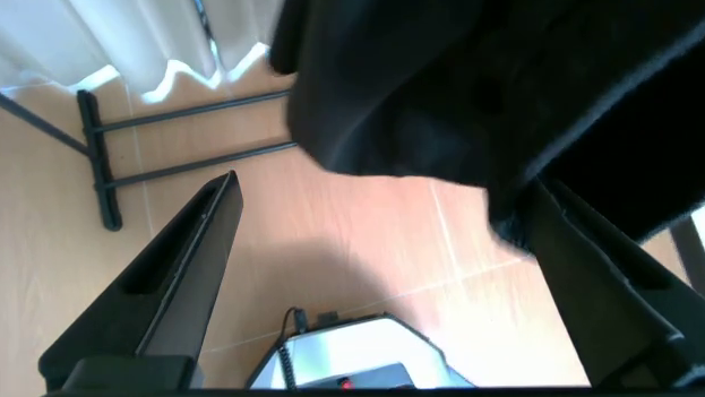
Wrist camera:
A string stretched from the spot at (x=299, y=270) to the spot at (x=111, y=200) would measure 53.8 cm.
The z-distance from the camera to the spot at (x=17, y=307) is 91.6 cm.
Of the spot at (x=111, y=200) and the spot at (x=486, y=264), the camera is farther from the spot at (x=486, y=264).
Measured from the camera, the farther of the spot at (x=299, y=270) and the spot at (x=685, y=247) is the spot at (x=685, y=247).
